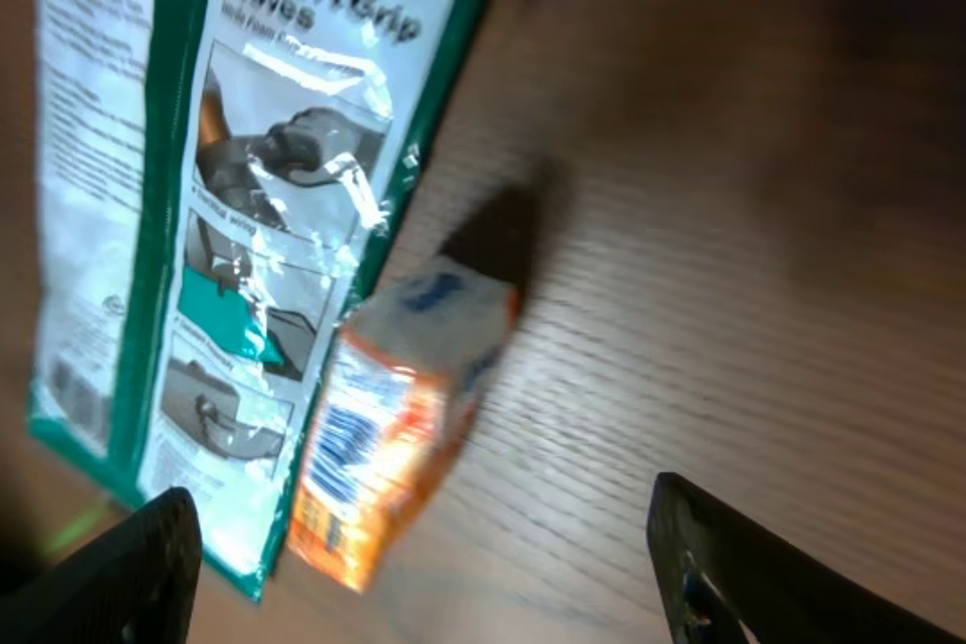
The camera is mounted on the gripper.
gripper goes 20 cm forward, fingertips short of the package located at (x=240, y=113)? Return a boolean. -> false
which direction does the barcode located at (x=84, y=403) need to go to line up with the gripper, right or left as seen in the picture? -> right
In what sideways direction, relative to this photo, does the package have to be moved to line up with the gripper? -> right
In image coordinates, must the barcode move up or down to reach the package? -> up
